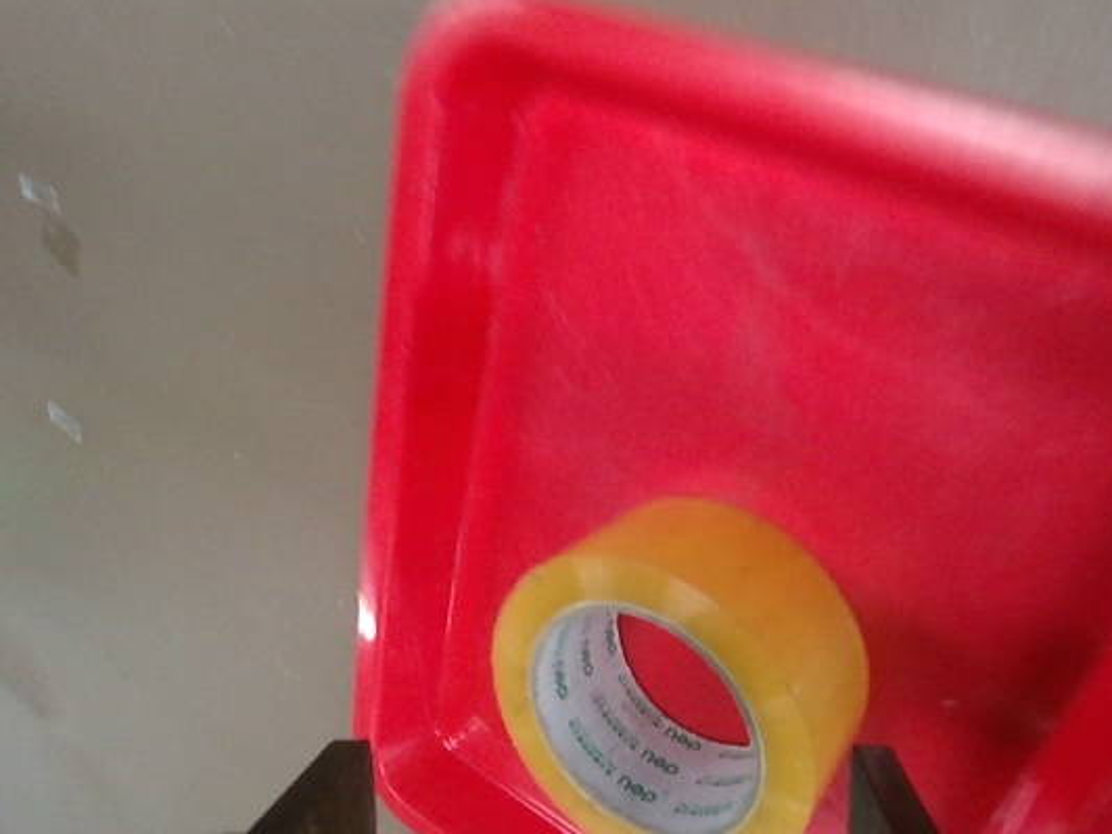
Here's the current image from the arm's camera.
Q1. From this photo, how wide is the tape? Report lengths in cm.
A1. 10.1 cm

